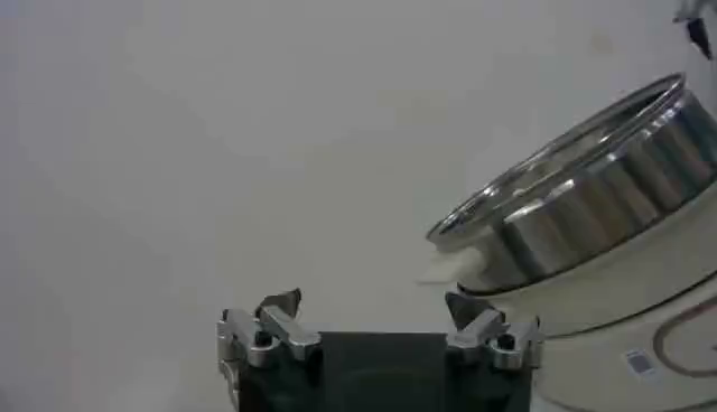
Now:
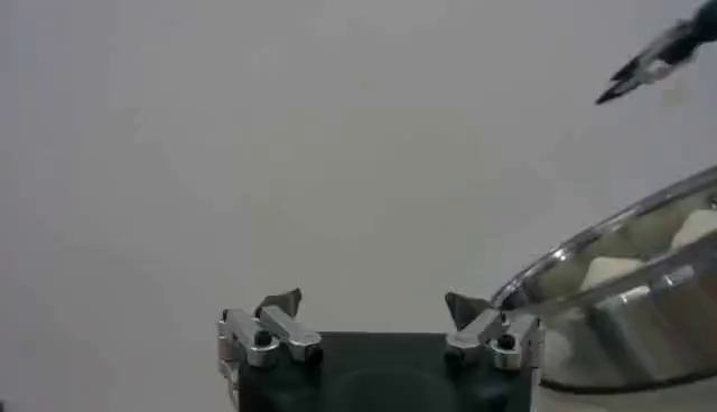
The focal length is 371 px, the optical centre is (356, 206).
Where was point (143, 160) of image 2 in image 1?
[84, 120]
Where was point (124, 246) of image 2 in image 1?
[75, 209]
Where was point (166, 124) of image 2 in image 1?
[105, 82]
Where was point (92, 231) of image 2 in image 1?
[37, 195]
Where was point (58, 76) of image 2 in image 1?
out of view
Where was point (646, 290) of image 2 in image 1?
[540, 203]
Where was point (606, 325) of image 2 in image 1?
[512, 234]
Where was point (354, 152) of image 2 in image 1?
[302, 105]
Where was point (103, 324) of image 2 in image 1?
[62, 286]
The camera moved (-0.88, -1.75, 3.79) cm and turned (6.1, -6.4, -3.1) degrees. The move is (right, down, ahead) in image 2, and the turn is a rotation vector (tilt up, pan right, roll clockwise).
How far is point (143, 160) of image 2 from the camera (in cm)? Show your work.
Same point in image 1: (84, 120)
Lens distortion: small
Corrected for the turn = (84, 120) rotated by (-6.1, 6.4, 3.1) degrees = (151, 153)
Parallax in x = 151 - 143 = 8 px, too small to triangulate
Depth: about 60.7 cm
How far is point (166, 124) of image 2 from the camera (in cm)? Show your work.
Same point in image 1: (105, 82)
Lens distortion: small
Corrected for the turn = (105, 82) rotated by (-6.1, 6.4, 3.1) degrees = (173, 120)
Parallax in x = 173 - 166 = 7 px, too small to triangulate
Depth: about 61.7 cm
